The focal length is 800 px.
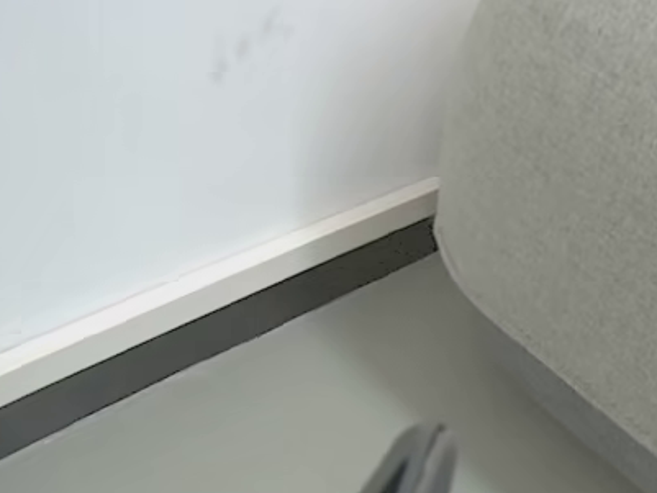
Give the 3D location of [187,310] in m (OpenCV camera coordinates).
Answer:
(-0.085, 0.042, 0.561)

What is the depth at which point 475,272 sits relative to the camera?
1.551 ft

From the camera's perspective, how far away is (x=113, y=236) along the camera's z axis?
20.36 inches

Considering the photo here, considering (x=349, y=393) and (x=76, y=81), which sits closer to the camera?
(x=76, y=81)

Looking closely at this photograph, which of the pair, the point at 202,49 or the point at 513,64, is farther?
the point at 202,49

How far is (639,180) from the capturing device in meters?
0.347

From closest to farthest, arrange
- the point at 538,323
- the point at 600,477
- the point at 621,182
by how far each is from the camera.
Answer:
the point at 621,182, the point at 538,323, the point at 600,477

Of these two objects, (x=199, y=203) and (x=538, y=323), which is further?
(x=199, y=203)

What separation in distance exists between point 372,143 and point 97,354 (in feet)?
0.733

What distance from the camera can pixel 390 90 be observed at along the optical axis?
578mm

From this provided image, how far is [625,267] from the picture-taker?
1.205ft

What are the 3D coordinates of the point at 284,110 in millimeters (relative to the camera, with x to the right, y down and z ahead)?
(-22, -81, 540)

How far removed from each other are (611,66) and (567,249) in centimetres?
9.3

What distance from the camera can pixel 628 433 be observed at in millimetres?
406

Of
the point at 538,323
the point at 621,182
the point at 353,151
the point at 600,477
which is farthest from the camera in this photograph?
the point at 353,151

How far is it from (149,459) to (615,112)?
357 mm

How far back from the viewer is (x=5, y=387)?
0.510 metres

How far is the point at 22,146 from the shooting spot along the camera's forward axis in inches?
18.12

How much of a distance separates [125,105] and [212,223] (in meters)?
0.097

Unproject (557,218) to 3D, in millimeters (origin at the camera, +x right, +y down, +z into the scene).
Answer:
(112, -17, 397)

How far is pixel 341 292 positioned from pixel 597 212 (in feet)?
0.993

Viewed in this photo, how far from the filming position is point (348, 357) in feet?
1.990

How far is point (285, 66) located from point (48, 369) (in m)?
0.222
